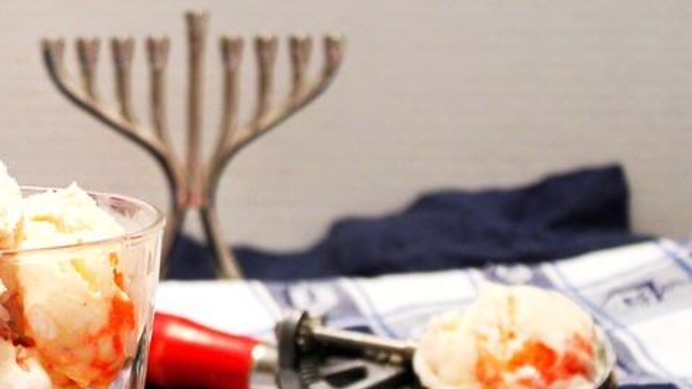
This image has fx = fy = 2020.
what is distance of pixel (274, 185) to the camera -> About 100.5 cm.
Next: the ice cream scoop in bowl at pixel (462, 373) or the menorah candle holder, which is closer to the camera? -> The ice cream scoop in bowl.
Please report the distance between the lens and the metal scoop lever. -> About 62.1 cm.
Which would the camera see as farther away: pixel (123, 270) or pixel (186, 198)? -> Pixel (186, 198).
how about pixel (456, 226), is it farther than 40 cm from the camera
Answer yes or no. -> Yes.
